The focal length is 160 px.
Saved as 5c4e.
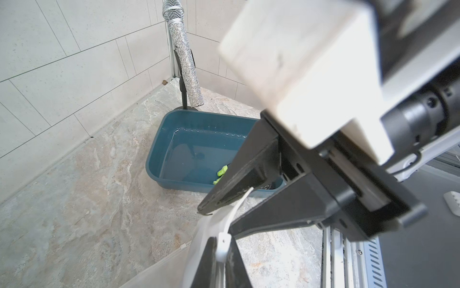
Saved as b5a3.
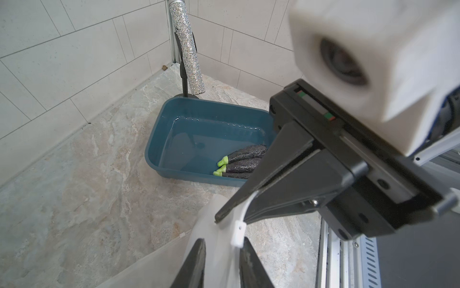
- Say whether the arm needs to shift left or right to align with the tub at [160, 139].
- left
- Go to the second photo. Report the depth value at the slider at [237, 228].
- around 0.091 m
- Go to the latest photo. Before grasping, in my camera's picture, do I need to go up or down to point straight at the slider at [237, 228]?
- up
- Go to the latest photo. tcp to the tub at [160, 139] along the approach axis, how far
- around 0.347 m
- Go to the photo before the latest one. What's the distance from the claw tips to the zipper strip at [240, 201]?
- around 0.028 m
